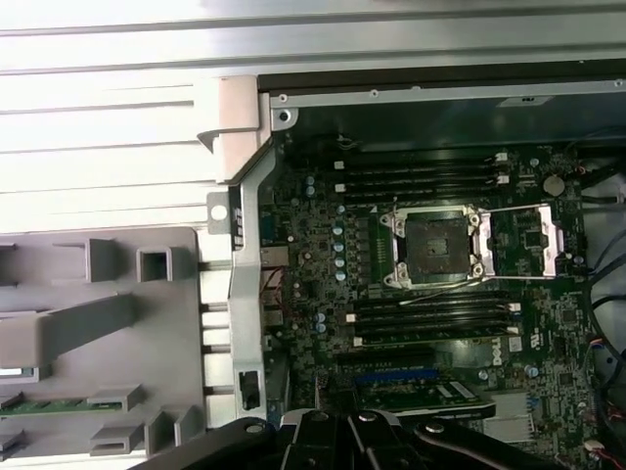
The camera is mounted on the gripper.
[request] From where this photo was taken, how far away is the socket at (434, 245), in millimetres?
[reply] 357 millimetres, roughly.
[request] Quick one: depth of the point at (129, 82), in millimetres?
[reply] It's roughly 378 millimetres from the lens.
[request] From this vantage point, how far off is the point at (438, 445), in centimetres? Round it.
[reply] The camera is 10 centimetres from the point at (438, 445).
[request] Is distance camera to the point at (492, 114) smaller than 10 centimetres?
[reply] no
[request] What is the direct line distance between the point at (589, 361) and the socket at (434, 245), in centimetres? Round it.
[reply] I'd say 18 centimetres.
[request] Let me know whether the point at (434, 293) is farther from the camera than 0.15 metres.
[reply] yes
